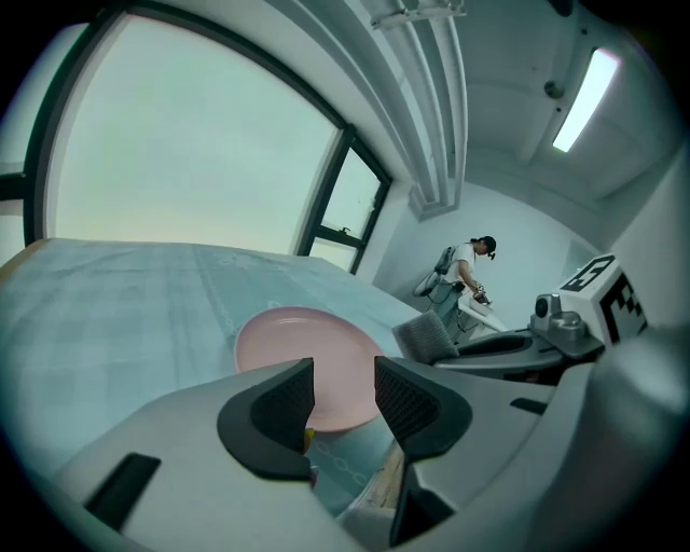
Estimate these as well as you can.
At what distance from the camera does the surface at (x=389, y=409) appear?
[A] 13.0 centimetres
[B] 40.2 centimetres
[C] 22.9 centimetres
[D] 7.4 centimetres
[D]
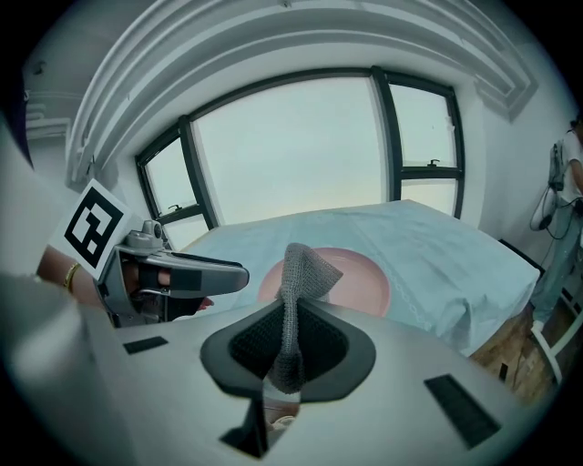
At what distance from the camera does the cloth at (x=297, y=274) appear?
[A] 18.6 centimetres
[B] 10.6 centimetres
[B]
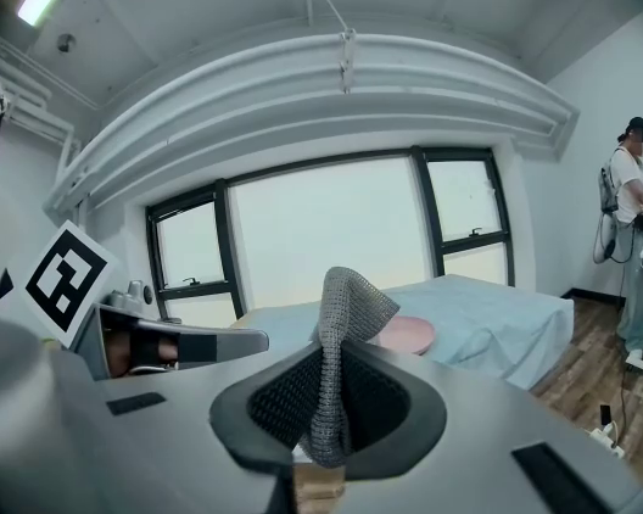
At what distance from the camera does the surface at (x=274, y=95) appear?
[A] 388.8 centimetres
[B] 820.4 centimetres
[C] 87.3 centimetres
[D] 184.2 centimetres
[C]
